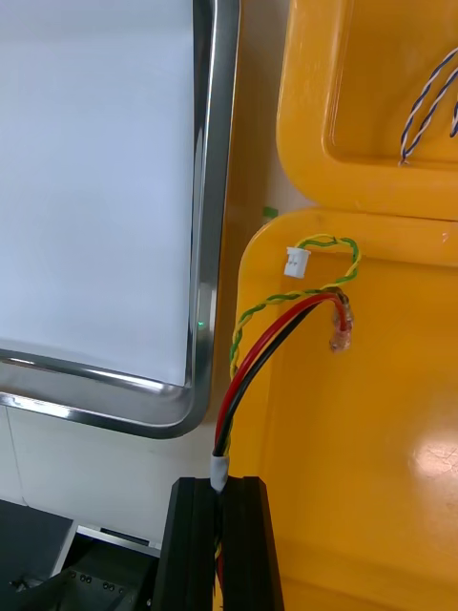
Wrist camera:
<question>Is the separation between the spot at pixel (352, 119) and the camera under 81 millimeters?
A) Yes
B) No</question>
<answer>B</answer>
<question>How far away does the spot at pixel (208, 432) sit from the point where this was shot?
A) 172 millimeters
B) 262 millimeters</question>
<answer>B</answer>
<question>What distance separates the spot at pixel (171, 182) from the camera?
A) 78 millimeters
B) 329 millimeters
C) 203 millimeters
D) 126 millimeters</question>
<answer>C</answer>
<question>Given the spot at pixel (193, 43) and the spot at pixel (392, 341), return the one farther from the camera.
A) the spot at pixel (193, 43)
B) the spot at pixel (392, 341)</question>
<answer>B</answer>
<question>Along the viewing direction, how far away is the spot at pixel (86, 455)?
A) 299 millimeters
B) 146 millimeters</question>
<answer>A</answer>
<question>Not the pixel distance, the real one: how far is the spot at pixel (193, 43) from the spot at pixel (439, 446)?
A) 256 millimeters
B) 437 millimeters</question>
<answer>A</answer>
